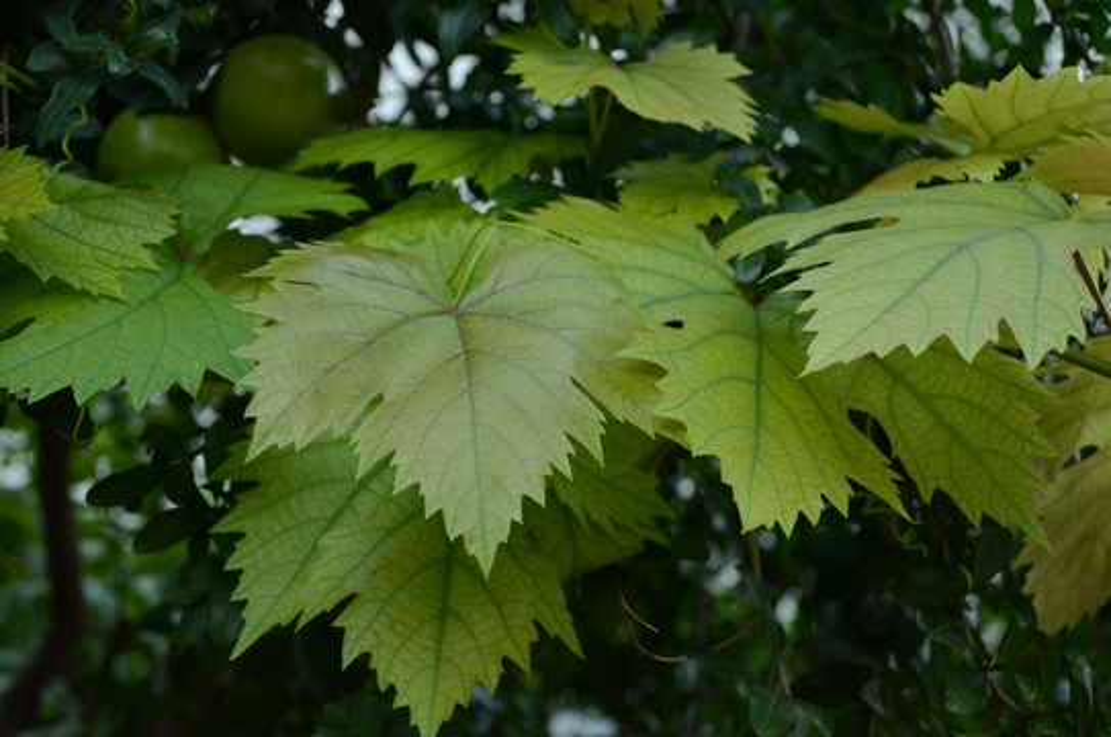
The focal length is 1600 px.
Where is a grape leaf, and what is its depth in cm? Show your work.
Position in the image: (442, 363)
Opposite edges: (250, 347), (623, 383)
Size in pixels = √((623 - 250)² + (383 - 347)²) = 375 px
True size ≈ 14.4 cm
Depth = focal length × true size / size in pixels = 1600 × 14.4 / 375 = 61.4 cm
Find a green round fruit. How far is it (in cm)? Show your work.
Position in the image: (275, 99)
Opposite edges: (224, 144), (326, 54)
Size in pixels = √((326 - 224)² + (144 - 54)²) = 136 px
True size ≈ 6.8 cm
Depth = focal length × true size / size in pixels = 1600 × 6.8 / 136 = 80.0 cm
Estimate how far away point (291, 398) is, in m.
0.60
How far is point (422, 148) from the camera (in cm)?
77.8
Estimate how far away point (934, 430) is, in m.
0.65
